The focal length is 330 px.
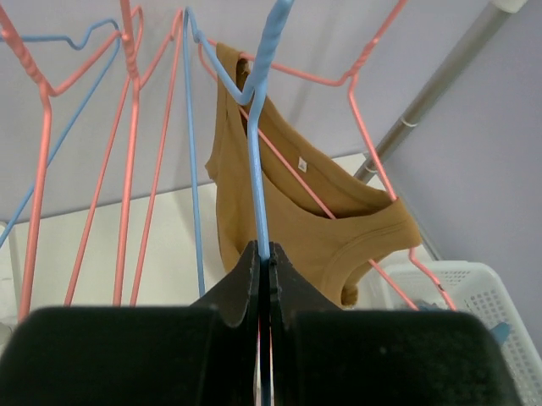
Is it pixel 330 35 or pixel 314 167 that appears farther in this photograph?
pixel 330 35

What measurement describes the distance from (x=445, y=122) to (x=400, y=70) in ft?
0.592

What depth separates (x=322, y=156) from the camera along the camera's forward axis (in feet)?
1.042

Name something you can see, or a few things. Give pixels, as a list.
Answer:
- pink hanger (367, 140)
- bare blue hanger (258, 169)

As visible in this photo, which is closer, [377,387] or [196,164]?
[377,387]

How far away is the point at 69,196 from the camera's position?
0.548 meters

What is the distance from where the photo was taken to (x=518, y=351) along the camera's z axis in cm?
56.9

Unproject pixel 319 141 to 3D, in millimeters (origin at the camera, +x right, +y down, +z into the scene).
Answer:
(106, -144, 737)

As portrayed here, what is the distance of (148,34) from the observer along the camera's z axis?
36.8 cm

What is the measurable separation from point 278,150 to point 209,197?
34.8cm

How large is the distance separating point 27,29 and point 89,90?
0.087 meters

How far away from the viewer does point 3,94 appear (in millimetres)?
359

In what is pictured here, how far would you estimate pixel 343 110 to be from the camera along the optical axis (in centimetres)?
66.9

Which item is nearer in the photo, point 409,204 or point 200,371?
point 200,371

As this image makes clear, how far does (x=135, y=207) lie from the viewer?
61.8 cm

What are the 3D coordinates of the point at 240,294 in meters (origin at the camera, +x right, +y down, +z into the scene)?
(-0.008, 0.023, 0.086)

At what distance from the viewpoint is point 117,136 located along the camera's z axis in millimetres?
479

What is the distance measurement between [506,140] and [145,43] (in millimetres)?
643
